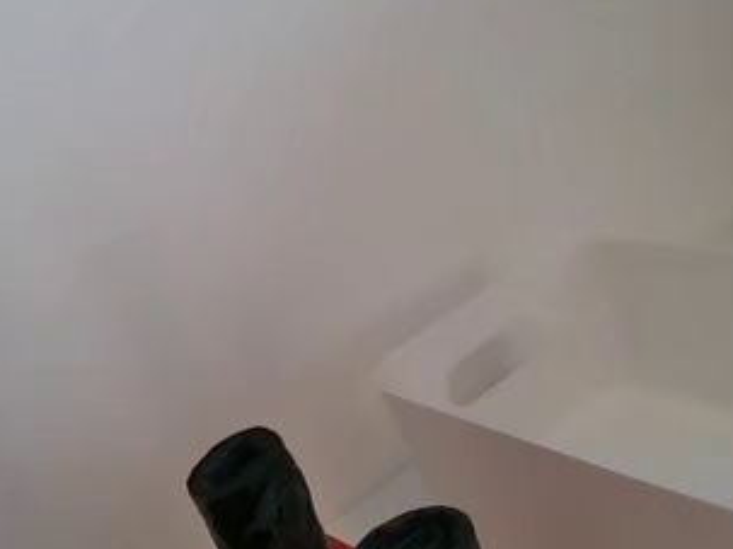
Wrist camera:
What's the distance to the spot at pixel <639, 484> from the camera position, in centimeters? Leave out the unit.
37.9
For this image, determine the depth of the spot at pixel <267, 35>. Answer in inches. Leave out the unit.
21.6
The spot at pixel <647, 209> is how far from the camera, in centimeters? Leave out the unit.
78.0
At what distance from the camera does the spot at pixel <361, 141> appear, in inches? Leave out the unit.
23.5
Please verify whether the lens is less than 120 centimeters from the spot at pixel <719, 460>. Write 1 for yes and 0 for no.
1
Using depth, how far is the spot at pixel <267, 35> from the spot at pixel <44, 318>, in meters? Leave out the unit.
0.202
